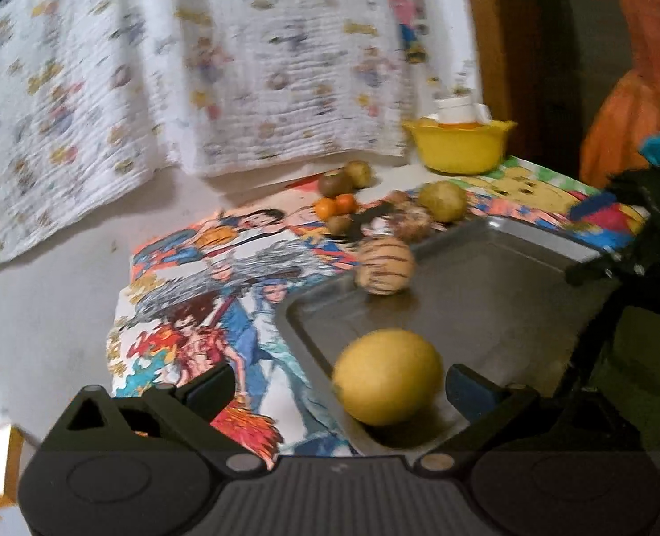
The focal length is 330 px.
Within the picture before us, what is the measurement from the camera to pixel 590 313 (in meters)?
0.213

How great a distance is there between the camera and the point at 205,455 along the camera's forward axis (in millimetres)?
58

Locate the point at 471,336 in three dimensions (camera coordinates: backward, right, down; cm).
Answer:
(-23.2, 10.8, 5.1)

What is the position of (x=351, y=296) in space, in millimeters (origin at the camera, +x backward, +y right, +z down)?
(-307, 20, 27)

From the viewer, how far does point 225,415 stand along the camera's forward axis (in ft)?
0.681

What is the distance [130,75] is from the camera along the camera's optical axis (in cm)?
37.9

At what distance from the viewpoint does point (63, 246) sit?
44.5 centimetres

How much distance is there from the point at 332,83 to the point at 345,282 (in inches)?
16.13

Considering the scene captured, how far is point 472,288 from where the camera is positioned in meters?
0.282

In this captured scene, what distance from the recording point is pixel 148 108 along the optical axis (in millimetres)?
426

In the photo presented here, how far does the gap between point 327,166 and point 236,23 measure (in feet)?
1.053

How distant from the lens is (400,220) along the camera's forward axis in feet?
1.178

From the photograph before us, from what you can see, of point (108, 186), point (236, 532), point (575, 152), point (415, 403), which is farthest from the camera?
point (575, 152)

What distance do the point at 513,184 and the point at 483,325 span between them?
0.396m

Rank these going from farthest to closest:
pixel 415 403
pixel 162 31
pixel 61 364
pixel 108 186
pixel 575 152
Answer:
pixel 575 152 → pixel 61 364 → pixel 108 186 → pixel 162 31 → pixel 415 403

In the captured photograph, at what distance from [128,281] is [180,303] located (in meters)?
0.296

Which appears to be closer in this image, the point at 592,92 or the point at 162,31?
the point at 162,31

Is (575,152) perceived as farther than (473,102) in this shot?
Yes

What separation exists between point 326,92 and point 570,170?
64.9 cm

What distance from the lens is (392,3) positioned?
0.513 metres

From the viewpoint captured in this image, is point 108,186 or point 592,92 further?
point 592,92

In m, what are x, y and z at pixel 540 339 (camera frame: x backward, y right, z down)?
(-0.211, 0.160, 0.053)

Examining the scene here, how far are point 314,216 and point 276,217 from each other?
0.067 metres
